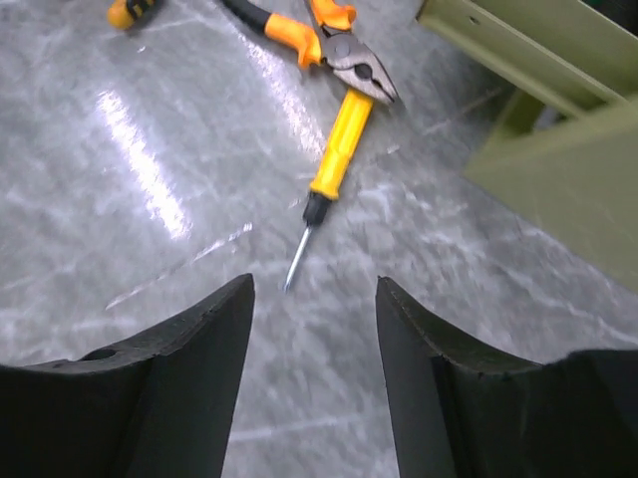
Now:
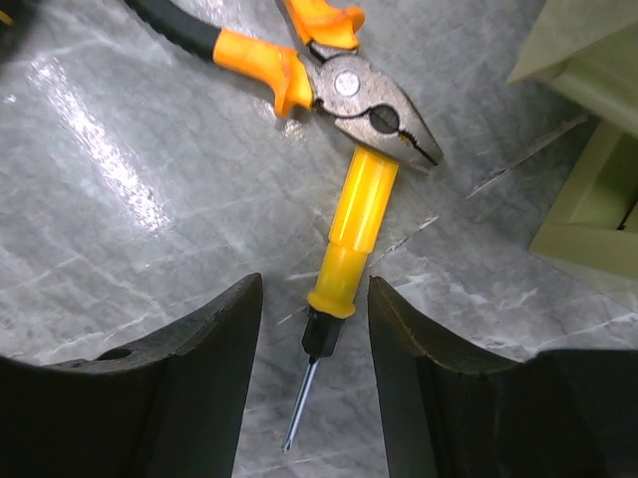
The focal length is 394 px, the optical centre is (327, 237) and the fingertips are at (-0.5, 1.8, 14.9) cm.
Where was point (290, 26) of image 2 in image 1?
[311, 16]
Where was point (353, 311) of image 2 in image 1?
[337, 196]
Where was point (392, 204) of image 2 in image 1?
[368, 133]
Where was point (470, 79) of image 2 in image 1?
[424, 58]
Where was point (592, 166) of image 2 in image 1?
[503, 116]
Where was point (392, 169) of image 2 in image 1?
[367, 104]
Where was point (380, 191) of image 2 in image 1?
[359, 116]
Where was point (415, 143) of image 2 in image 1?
[381, 87]
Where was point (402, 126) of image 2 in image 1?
[374, 77]
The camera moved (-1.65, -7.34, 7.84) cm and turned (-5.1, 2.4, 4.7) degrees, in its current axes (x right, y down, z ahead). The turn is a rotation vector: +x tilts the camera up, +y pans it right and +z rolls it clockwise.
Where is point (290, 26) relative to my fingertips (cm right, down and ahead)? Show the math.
Match in image 1: (311, 16)
Lens distortion: small
With the camera's turn undone = (311, 16) rotated by (5.1, -2.4, -4.7) degrees = (272, -31)
Disparity in y = -31 - 26 = -57 px
Pixels from centre = -31 - 237 = -268 px
Depth = (focal length × move down - pixels from centre × move ahead) / disparity = (394 × (-7.34) - (-268) × 7.84) / (-57) = (-2891.96 - (-2101.12)) / (-57) = -790.84 / (-57) = 13.9 cm
Right of the camera = (x - centre x) × depth / focal length = (290 - 327) × 13.9 / 394 = -1.3 cm
Down from the camera = (y - centre y) × depth / focal length = (26 - 237) × 13.9 / 394 = -7.4 cm
Offset = (right, down, depth) - fingertips = (-1.3, -7.4, 13.9) - (-0.5, 1.8, 14.9) = (-0.8, -9.2, -1.0) cm
Between the fingers? no
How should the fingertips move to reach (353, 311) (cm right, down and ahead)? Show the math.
Match in image 1: (337, 196)
Lens distortion: small
With the camera's turn undone = (337, 196) rotated by (5.1, -2.4, -4.7) degrees = (316, 160)
Disparity in y = 160 - 311 = -151 px
Pixels from centre = 160 - 237 = -77 px
Depth = (focal length × move down - pixels from centre × move ahead) / disparity = (394 × (-7.34) - (-77) × 7.84) / (-151) = (-2891.96 - (-603.68)) / (-151) = -2288.28 / (-151) = 15.2 cm
Right of the camera = (x - centre x) × depth / focal length = (353 - 327) × 15.2 / 394 = 1.0 cm
Down from the camera = (y - centre y) × depth / focal length = (311 - 237) × 15.2 / 394 = 2.9 cm
Offset = (right, down, depth) - fingertips = (1.0, 2.9, 15.2) - (-0.5, 1.8, 14.9) = (1.5, 1.1, 0.3) cm
Between the fingers? yes
